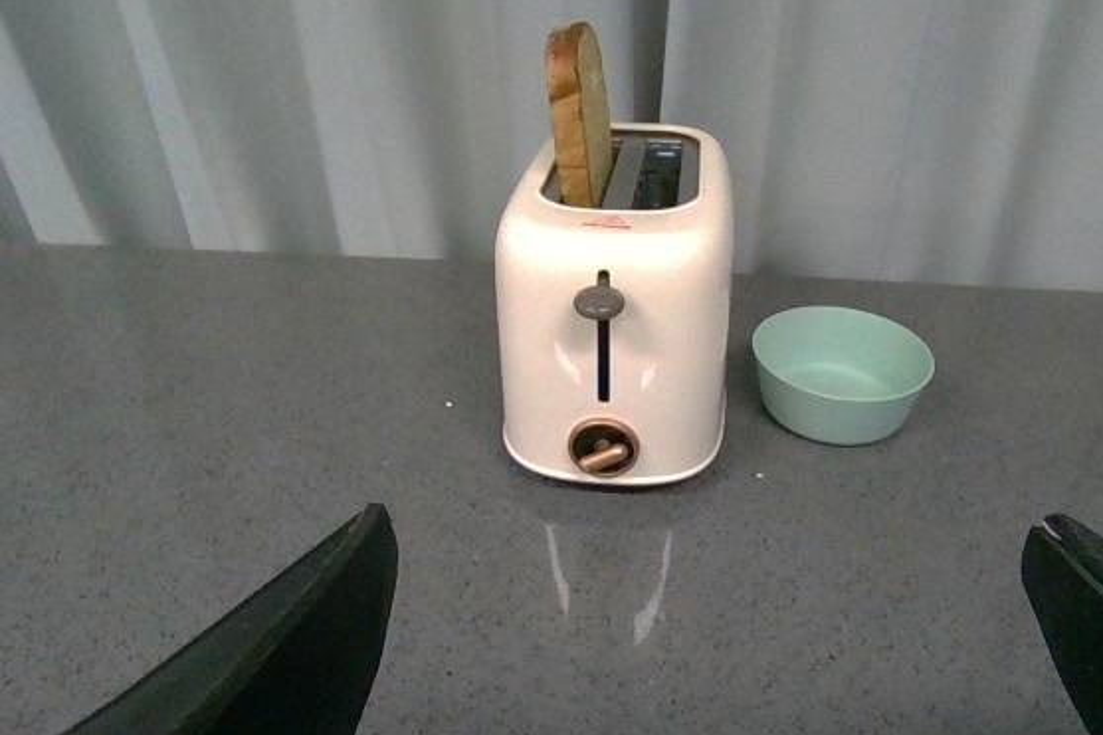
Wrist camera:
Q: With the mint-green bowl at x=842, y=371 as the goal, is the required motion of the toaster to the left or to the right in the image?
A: Right.
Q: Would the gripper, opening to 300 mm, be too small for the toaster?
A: No.
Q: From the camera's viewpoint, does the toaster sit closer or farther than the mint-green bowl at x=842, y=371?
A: Closer.
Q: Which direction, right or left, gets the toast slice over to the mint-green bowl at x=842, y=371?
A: Right.
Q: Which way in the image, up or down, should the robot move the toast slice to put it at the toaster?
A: Down.
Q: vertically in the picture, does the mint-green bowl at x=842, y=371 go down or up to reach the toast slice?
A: Up.
